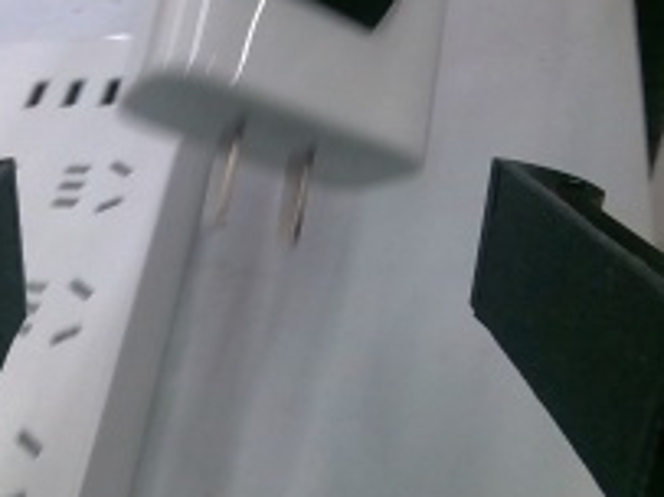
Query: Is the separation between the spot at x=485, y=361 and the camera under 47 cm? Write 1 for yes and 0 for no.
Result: 1
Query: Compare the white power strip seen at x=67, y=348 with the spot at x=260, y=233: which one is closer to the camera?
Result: Going with the white power strip seen at x=67, y=348.
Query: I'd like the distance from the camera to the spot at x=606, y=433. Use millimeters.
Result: 90 mm.
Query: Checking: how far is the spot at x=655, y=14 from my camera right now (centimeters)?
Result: Depth: 28.3 cm.
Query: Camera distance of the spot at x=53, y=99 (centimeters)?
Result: About 22.8 cm from the camera.
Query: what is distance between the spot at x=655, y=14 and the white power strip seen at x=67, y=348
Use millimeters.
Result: That's roughly 242 mm.
